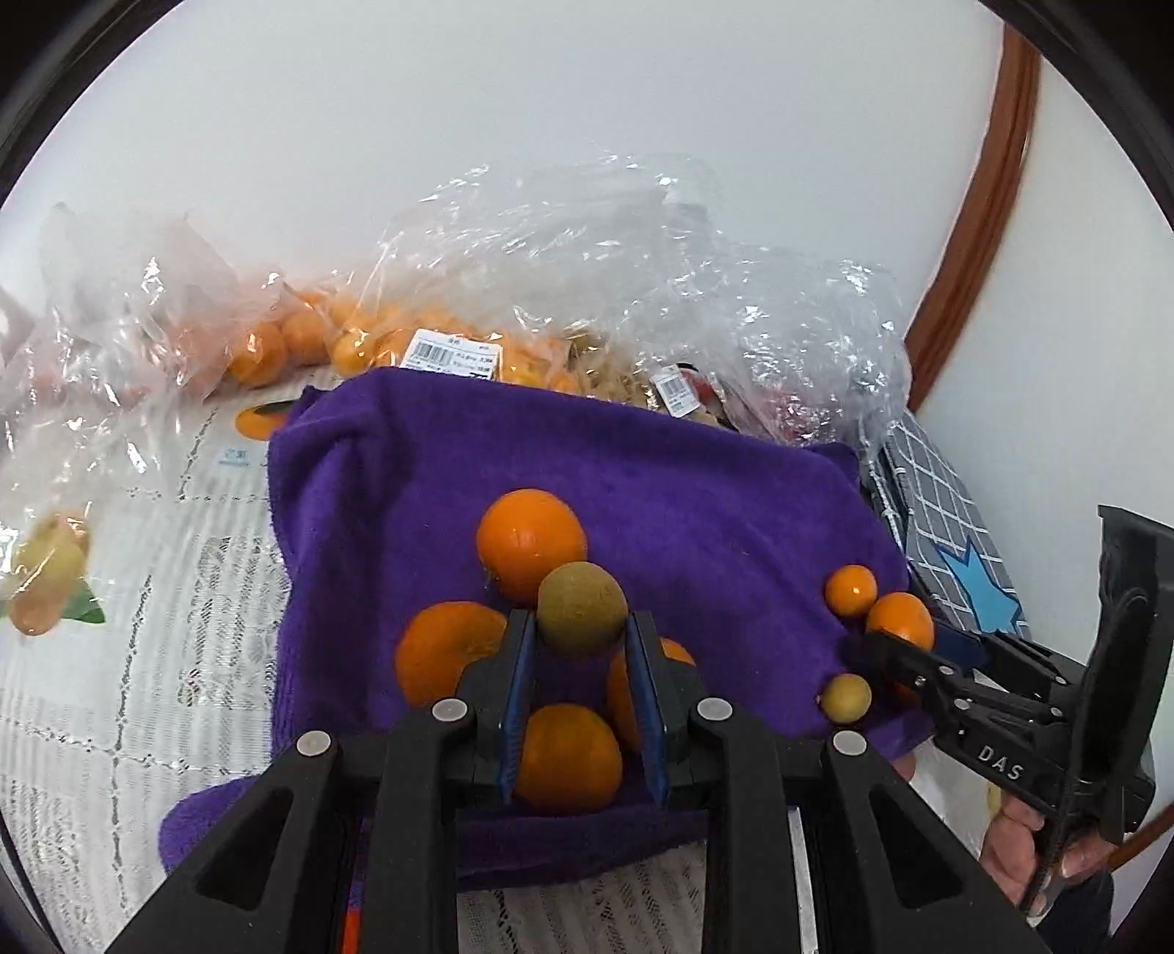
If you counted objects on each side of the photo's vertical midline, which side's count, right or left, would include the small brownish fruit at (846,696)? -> right
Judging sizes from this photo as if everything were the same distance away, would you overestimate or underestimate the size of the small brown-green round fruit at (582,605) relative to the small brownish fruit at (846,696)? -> overestimate
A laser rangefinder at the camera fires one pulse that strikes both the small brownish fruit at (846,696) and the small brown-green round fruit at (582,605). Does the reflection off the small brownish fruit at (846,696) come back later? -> yes
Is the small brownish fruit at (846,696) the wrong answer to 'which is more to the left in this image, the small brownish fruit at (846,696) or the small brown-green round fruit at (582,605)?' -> yes
